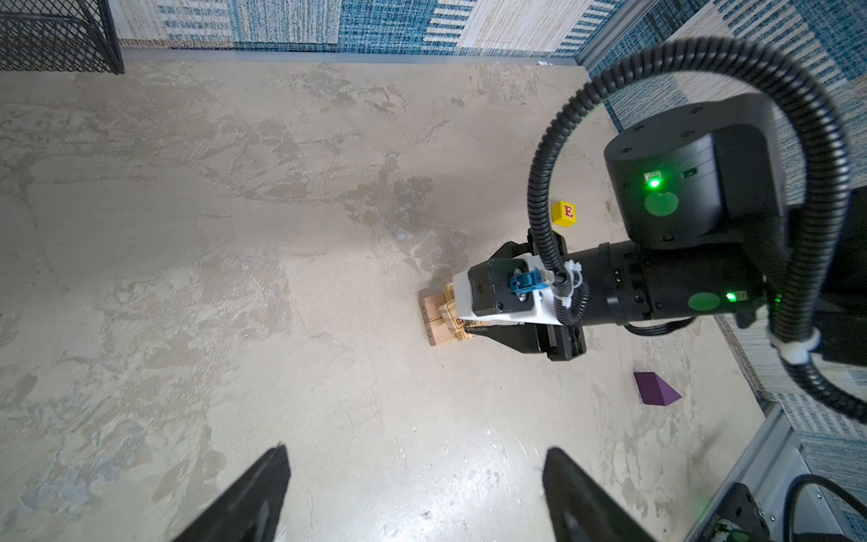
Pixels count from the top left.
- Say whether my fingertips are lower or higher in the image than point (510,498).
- higher
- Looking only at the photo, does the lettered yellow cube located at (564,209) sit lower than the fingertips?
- no
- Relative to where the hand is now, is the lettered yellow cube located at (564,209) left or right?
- right
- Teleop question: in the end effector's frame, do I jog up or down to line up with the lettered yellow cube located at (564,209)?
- down
